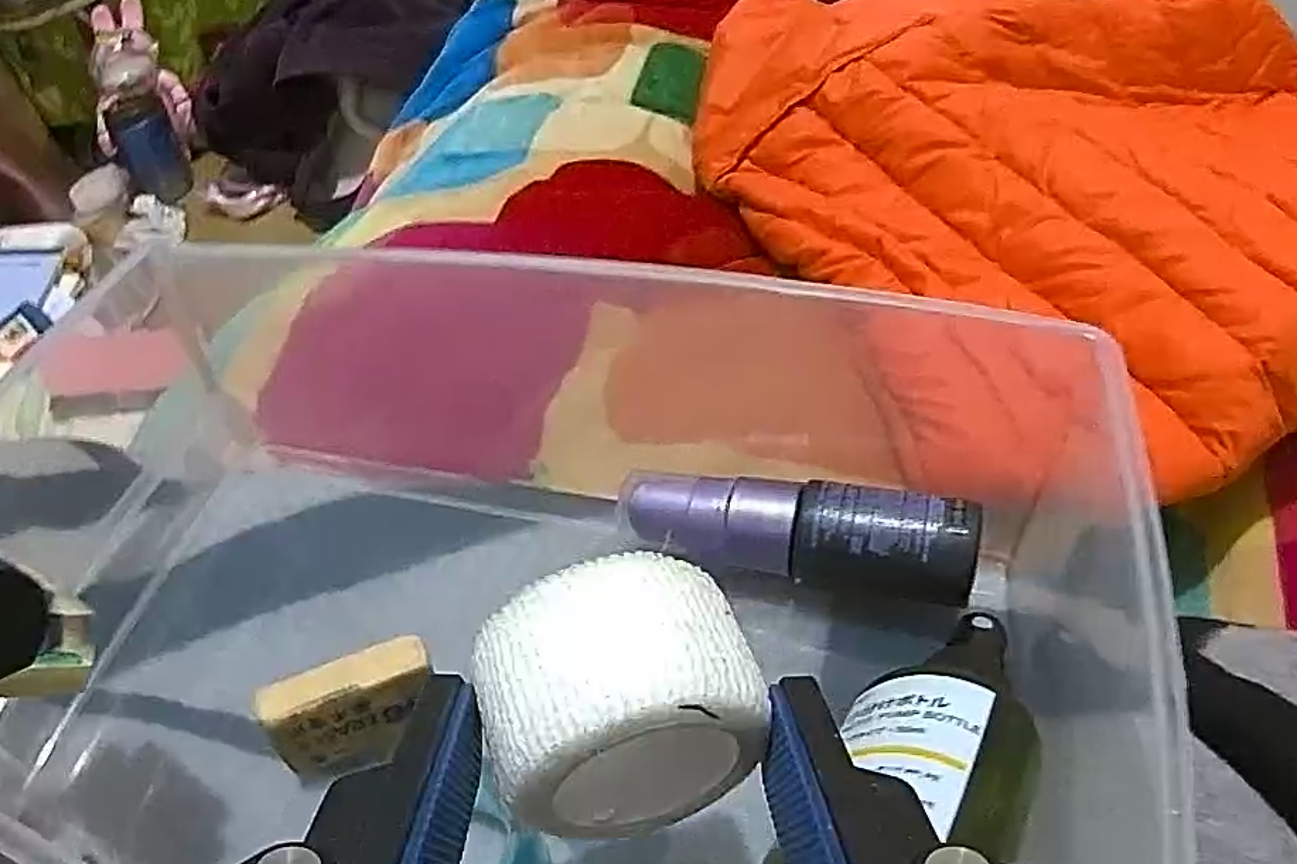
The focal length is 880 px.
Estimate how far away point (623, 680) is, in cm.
10.3
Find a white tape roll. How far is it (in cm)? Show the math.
Location: (617, 683)
Edges: (484, 740), (751, 651)
Size in the image = √((751 − 484)² + (740 − 651)²) = 281 px
Real size ≈ 3.6 cm
Distance from the camera = focal length × real size / size in the image = 880 × 3.6 / 281 = 11.3 cm
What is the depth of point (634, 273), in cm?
18.7
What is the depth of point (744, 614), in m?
0.211
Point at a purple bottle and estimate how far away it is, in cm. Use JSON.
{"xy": [845, 536], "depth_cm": 19.3}
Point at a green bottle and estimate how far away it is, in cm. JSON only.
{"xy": [948, 727], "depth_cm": 13.5}
